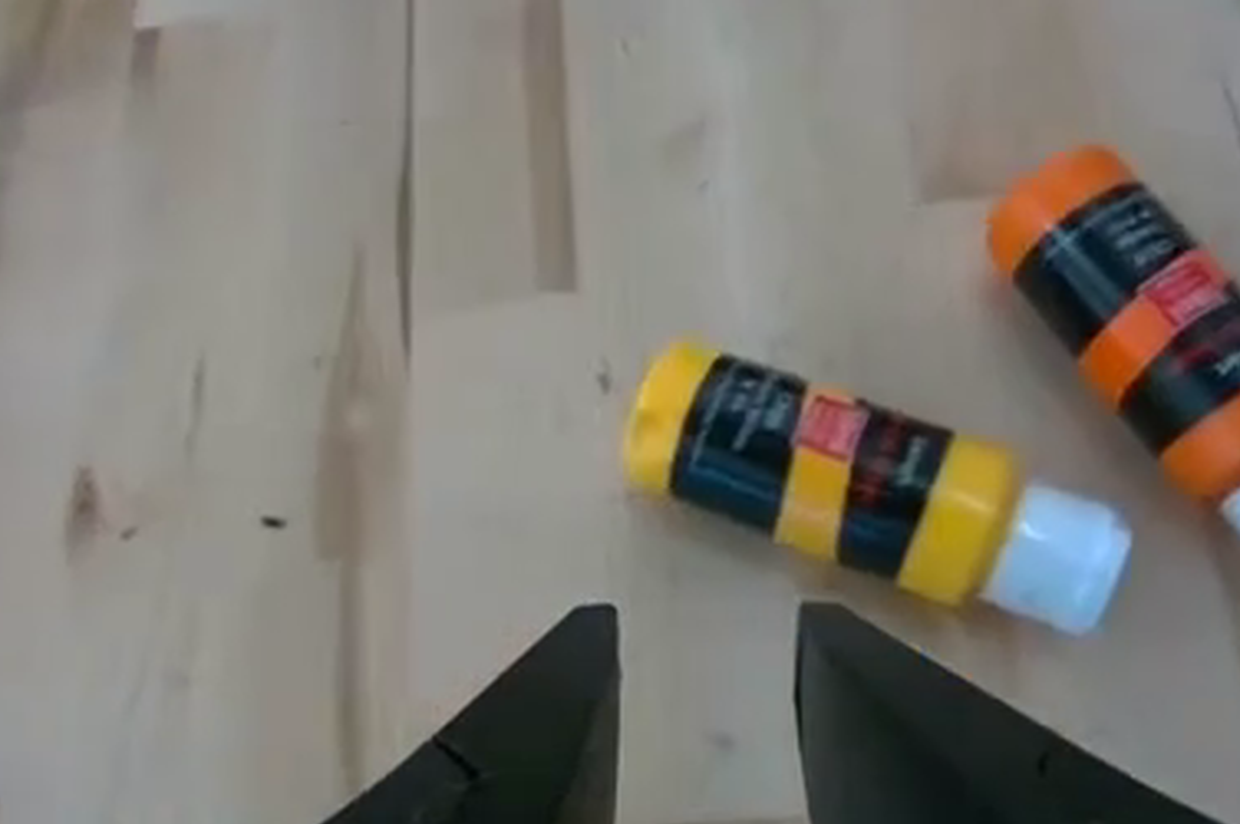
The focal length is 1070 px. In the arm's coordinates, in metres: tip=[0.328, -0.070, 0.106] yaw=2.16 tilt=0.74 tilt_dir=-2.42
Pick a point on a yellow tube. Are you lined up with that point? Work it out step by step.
Yellow tube: pixel (901, 499)
Spot straight below the gripper: (736, 769)
Error right in the picture ≈ 0.034 m
Error up in the picture ≈ 0.047 m
Picture right, in the arm's axes = (cos(yaw), sin(yaw)) = (cos(2.16), sin(2.16)) = (-0.556, 0.831)
Picture up, in the arm's axes = (-sin(yaw), cos(yaw)) = (-0.831, -0.556)
Move = error right × picture right + error up × picture up = 0.034 × (-0.556, 0.831) + 0.047 × (-0.831, -0.556) = (-0.058, 0.002) m
New position = tip + move = (0.328, -0.070) + (-0.058, 0.002) = (0.270, -0.068) m
Length of the move = √((-0.058)² + 0.002²) = 0.058 m
Lined up (within 0.02 m)? 0.058 ≥ 0.02, so no
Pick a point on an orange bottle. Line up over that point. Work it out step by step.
Orange bottle: pixel (1192, 364)
Spot straight below the gripper: (736, 769)
Error right in the picture ≈ 0.093 m
Error up in the picture ≈ 0.073 m
Picture right, in the arm's axes = (cos(yaw), sin(yaw)) = (cos(2.16), sin(2.16)) = (-0.556, 0.831)
Picture up, in the arm's axes = (-sin(yaw), cos(yaw)) = (-0.831, -0.556)
Move = error right × picture right + error up × picture up = 0.093 × (-0.556, 0.831) + 0.073 × (-0.831, -0.556) = (-0.112, 0.037) m
New position = tip + move = (0.328, -0.070) + (-0.112, 0.037) = (0.216, -0.033) m
Length of the move = √((-0.112)² + 0.037²) = 0.118 m
Lined up before the move (within 0.02 m)? 0.118 ≥ 0.02, so no
